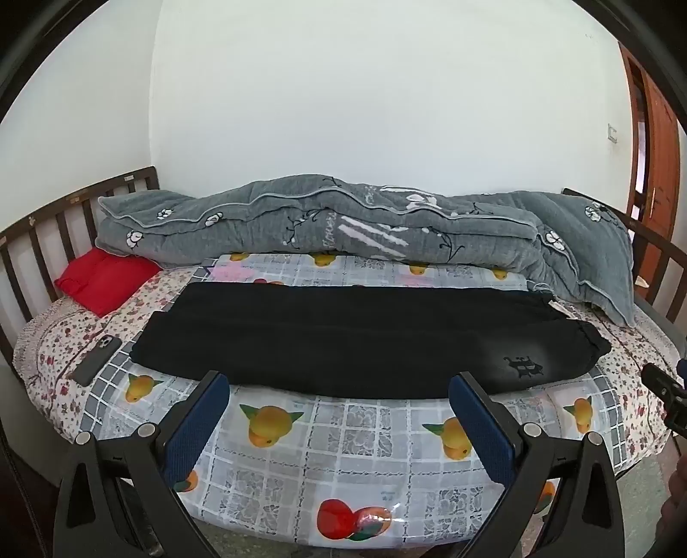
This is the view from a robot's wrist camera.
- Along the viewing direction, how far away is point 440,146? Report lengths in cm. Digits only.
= 77.9
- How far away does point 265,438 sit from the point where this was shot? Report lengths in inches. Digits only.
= 11.8
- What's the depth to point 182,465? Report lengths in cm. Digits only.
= 6.2
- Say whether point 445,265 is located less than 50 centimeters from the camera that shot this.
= nope
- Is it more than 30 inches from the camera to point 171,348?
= nope
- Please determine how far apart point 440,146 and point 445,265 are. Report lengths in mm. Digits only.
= 463
